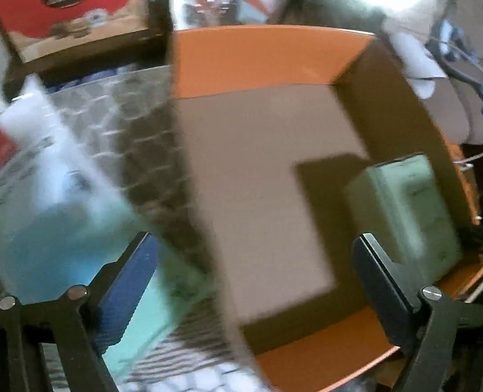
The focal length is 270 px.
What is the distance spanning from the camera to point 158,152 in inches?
10.53

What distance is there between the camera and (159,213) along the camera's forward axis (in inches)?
9.90

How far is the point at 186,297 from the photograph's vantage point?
8.01 inches

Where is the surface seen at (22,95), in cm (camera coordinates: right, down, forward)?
(-19.8, -8.0, 17.5)

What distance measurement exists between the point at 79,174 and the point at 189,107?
13.9cm

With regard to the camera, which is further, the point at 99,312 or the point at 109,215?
the point at 109,215

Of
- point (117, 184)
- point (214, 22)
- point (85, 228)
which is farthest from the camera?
point (214, 22)

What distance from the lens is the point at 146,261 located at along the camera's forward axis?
0.105 m

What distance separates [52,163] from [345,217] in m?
0.292

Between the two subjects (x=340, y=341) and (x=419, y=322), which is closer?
(x=419, y=322)

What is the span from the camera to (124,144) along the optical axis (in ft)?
0.863

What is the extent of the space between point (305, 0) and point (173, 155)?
2.072 feet

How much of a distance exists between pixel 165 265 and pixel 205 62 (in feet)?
0.619

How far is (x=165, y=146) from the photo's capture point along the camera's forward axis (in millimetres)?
271

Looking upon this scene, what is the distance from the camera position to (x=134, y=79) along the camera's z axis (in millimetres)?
285

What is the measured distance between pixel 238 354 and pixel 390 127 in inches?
11.91

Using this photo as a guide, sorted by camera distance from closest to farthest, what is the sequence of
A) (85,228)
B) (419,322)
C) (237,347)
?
(419,322)
(85,228)
(237,347)

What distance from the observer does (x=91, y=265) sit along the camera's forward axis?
0.610 feet

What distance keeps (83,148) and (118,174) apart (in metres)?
0.052

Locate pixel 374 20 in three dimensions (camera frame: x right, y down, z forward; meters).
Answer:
(0.272, -0.354, 0.431)

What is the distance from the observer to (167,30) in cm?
53.4

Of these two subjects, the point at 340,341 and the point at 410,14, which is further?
the point at 410,14

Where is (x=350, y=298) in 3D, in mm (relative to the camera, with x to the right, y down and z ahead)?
(111, 109, 255)
